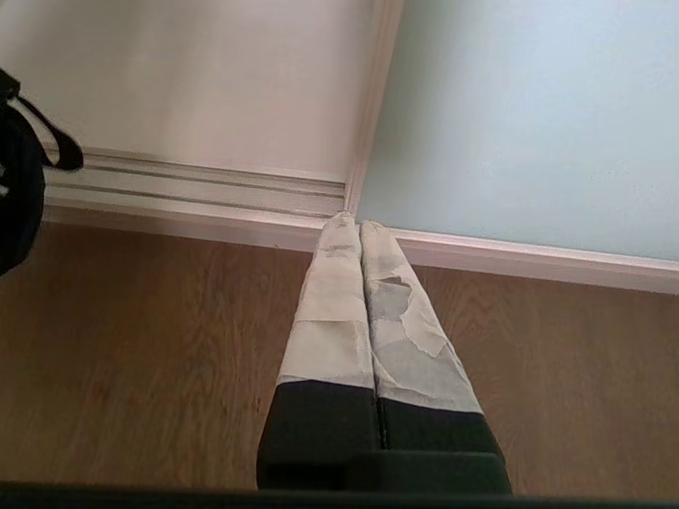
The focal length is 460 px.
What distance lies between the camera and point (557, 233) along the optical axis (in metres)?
0.684

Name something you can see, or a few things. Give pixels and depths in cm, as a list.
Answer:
- door (566,120): 47.5 cm

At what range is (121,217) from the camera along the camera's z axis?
0.727 metres

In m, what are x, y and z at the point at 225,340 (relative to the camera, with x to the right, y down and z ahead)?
(-0.176, 0.133, 0.693)

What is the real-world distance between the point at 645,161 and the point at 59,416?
2.696 ft

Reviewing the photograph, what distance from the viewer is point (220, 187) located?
2.390ft

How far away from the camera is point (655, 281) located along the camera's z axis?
78.3cm

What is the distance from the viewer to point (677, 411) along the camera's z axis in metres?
0.725

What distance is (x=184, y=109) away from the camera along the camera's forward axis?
77.9 centimetres

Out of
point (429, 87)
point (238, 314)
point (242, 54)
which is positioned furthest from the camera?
point (242, 54)

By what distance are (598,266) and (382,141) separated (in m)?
0.464

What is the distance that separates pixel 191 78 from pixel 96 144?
0.674 feet

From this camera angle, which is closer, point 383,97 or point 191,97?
point 383,97

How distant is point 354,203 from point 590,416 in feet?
1.585

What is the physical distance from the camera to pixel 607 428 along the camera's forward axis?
698 millimetres

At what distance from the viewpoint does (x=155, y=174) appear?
0.726 meters

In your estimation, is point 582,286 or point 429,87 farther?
point 582,286

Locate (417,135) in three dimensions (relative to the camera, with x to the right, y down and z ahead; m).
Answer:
(0.086, -0.132, 0.509)
